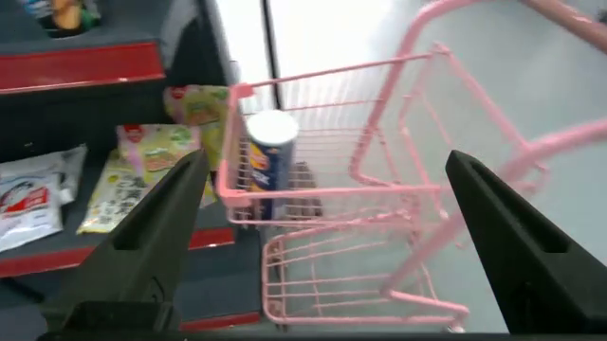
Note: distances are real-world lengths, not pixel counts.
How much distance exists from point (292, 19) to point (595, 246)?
238.1cm

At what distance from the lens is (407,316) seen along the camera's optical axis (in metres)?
0.977

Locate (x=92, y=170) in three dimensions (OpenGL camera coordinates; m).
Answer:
(-0.526, 0.001, -0.784)

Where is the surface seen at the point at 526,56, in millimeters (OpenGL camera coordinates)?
(1656, 844, -2251)

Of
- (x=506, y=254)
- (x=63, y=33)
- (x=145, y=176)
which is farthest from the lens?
(x=145, y=176)

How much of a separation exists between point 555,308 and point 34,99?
935 mm

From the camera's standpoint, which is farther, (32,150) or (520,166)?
(32,150)

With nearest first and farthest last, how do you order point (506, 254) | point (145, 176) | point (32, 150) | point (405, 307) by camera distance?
1. point (506, 254)
2. point (145, 176)
3. point (32, 150)
4. point (405, 307)

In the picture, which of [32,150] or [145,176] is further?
[32,150]

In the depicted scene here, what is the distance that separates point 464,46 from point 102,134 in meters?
2.483

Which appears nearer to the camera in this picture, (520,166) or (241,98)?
(520,166)

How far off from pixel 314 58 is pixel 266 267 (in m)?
1.645

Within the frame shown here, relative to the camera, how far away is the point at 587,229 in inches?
51.43

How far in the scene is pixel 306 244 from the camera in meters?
1.173

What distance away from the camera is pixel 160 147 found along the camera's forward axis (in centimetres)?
60.7

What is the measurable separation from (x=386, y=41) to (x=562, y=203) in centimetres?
155.8

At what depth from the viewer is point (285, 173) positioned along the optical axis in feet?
1.498

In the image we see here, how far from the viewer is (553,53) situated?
7.421 feet

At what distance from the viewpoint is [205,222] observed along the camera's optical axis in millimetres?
682

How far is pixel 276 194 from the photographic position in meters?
0.451

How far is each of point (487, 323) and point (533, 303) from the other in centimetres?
125.8

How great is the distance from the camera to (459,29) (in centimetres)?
250.4

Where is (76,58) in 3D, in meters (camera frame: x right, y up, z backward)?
(-0.263, 0.133, -0.363)
